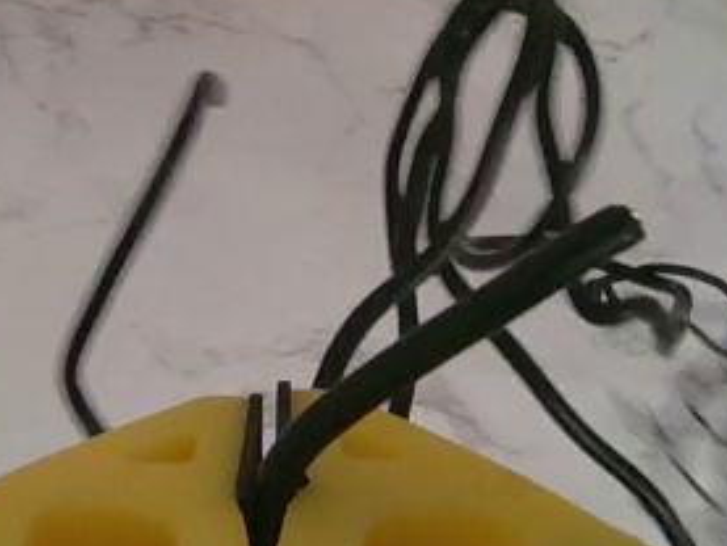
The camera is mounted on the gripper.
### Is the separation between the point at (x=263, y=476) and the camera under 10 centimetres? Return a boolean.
True

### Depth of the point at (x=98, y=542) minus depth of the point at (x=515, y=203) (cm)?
-35

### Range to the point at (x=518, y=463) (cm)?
41

